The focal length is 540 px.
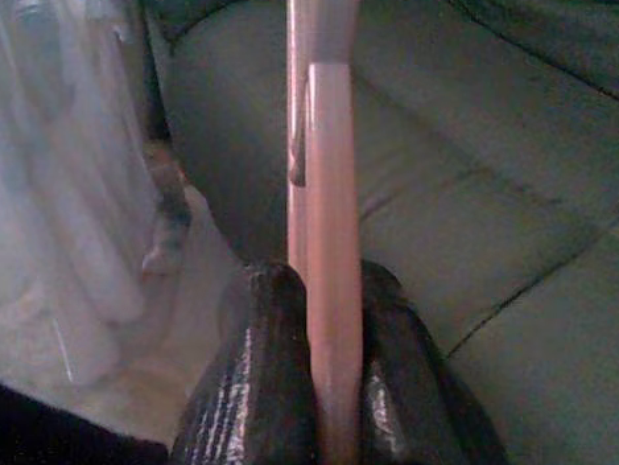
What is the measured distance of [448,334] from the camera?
44.5 centimetres

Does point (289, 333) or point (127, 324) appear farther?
point (127, 324)

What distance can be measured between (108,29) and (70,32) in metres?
0.107

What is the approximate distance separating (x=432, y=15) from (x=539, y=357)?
58.0cm

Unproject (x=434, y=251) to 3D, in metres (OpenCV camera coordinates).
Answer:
(0.108, 0.017, 0.474)

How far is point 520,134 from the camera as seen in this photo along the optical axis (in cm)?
61.9

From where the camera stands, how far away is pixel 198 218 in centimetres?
102.5

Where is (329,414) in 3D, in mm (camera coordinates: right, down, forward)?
(2, 21, 63)

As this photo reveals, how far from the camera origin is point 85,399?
2.530 feet

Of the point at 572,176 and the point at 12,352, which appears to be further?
the point at 12,352

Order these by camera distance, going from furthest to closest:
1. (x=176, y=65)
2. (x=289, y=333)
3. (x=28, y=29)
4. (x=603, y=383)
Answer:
(x=176, y=65) → (x=28, y=29) → (x=603, y=383) → (x=289, y=333)

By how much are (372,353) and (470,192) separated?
48.5cm

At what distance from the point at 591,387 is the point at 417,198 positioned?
0.210m

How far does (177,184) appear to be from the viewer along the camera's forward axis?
1.080m

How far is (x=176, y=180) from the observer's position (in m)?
1.088

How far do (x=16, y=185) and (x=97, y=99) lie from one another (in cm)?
17.0

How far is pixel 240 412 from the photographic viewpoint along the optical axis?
0.184 feet

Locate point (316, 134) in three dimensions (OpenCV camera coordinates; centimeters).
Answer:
(0.1, -1.3, 7.2)

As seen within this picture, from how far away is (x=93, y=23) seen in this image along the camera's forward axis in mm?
663

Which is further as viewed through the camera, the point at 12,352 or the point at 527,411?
the point at 12,352

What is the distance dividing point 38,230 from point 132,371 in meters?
0.303

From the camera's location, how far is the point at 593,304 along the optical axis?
0.448 metres

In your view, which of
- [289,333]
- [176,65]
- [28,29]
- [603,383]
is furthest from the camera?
[176,65]
